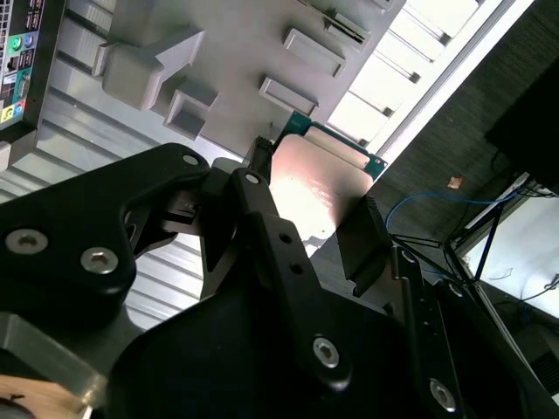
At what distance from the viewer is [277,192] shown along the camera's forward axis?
147 millimetres

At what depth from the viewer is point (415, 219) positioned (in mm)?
1437

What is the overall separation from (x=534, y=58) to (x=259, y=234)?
1.367 meters

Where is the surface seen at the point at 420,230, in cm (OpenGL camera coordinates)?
(60.4, -9.9, -146.9)

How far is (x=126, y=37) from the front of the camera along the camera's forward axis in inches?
12.36

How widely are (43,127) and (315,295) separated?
0.408 m

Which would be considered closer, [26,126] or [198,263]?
[26,126]

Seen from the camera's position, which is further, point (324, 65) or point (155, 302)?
point (155, 302)

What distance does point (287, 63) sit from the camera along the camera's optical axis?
1.049ft

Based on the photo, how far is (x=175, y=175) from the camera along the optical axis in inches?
3.87

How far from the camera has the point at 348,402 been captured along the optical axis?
63 millimetres

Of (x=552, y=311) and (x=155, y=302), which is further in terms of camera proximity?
(x=552, y=311)

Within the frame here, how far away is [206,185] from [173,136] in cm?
28.7

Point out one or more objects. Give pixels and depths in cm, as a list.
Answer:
- fixture (217, 61): 32.1 cm
- cpu (319, 188): 14.8 cm

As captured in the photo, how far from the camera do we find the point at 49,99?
35.3 centimetres

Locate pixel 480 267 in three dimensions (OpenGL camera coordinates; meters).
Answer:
(0.671, -0.199, -1.138)

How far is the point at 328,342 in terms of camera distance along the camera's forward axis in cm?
6.6

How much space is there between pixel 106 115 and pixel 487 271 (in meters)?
1.502
